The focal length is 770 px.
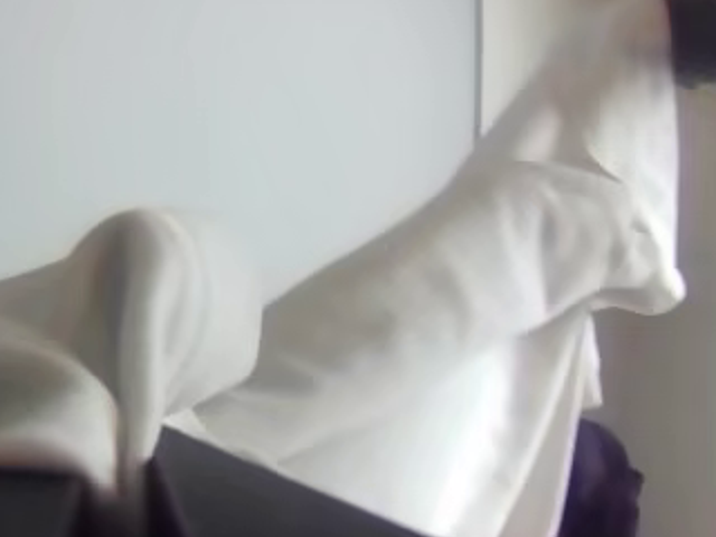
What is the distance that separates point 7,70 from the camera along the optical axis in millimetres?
552

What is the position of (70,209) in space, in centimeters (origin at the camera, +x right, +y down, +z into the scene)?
(-24.2, -5.1, 62.0)

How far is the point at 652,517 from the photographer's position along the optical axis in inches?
75.73

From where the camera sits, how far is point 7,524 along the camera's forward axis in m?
0.059

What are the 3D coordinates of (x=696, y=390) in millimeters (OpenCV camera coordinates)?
(896, 305, 1850)

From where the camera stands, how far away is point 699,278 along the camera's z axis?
1.845 meters

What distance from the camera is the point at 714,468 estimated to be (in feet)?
5.996

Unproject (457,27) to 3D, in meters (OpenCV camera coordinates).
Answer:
(0.160, -0.346, 1.103)

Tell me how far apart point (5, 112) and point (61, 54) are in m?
0.074

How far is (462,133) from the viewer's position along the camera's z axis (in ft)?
3.734

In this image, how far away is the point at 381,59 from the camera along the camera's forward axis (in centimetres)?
95.4

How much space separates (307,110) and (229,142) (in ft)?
0.422

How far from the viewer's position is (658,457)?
6.253 feet

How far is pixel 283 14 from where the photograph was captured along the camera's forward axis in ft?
2.634
